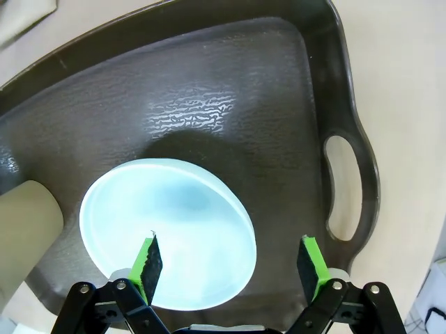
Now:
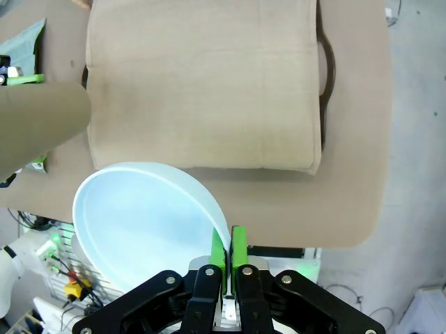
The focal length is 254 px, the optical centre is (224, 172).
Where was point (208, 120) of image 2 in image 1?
hidden
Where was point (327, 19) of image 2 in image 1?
[355, 65]
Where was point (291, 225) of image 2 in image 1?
out of view
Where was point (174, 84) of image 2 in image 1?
hidden
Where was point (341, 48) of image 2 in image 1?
[384, 129]
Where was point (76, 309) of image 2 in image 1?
out of view
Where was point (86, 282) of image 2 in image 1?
out of view
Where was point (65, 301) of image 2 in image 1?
out of view
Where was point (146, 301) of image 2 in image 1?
on the gripper
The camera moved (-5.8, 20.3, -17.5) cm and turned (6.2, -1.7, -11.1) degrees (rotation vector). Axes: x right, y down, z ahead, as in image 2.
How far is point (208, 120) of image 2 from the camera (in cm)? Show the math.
Same point in image 1: hidden, so can't triangulate
Depth by eye ~ 39.3 cm
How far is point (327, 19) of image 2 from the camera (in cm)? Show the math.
Same point in image 1: (355, 65)
Lens distortion: too large to triangulate
Depth by eye ~ 32.4 cm
